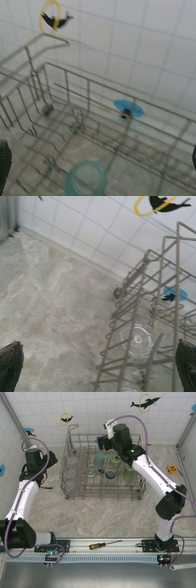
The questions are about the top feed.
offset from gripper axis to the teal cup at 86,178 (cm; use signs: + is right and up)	[-2.0, -18.9]
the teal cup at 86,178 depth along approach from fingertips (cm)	12.3
